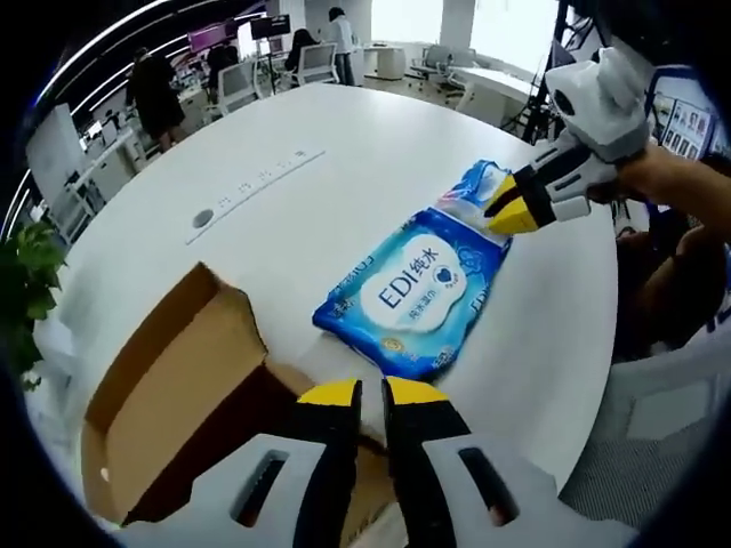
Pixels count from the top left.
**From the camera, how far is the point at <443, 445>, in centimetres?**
5.6 centimetres

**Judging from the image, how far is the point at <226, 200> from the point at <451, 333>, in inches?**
14.9 inches

